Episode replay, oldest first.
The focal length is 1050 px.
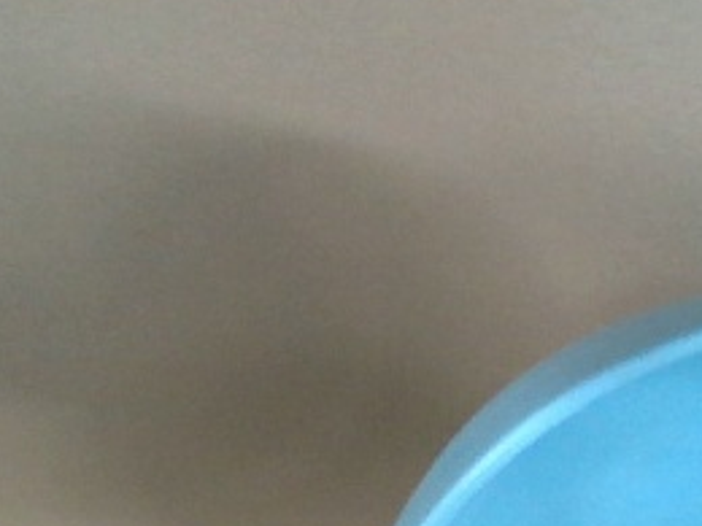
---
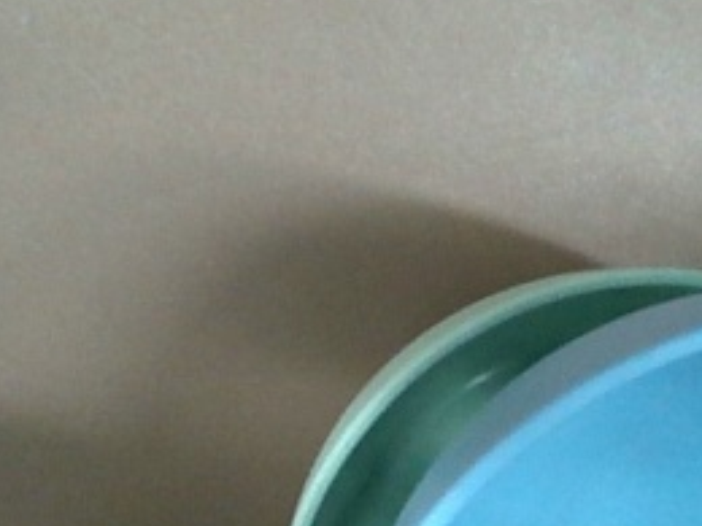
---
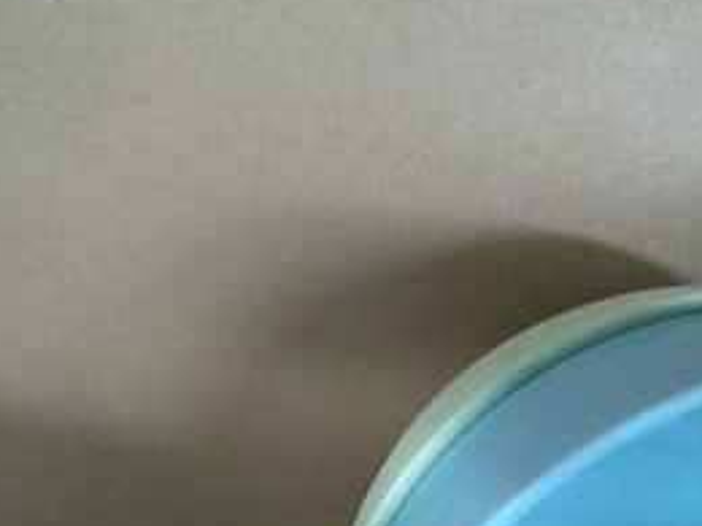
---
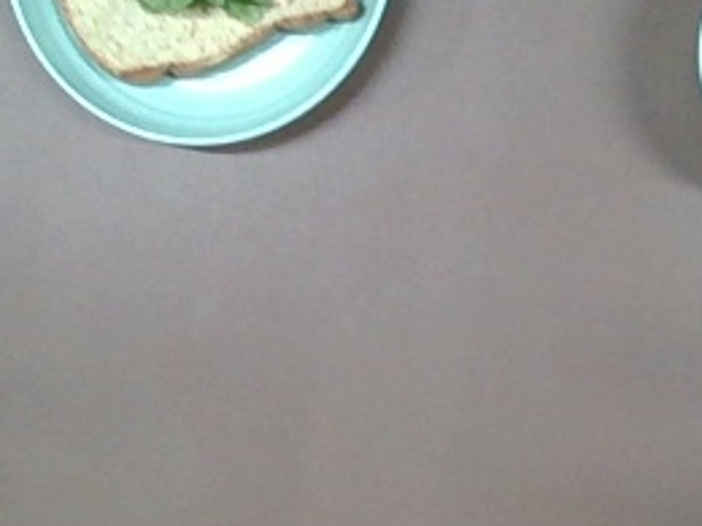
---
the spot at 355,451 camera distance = 56.1 centimetres
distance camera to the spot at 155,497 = 57.8 centimetres
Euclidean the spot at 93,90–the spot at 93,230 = 7.4 centimetres
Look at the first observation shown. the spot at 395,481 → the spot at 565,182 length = 11.2 centimetres
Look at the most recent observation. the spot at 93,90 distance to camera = 55.7 centimetres
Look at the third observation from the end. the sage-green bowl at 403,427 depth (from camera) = 20.7 centimetres
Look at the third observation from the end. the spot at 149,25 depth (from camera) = 21.5 centimetres
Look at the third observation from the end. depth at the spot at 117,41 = 21.4 centimetres
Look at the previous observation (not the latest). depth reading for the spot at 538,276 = 20.8 centimetres
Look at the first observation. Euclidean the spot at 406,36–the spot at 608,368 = 18.7 centimetres
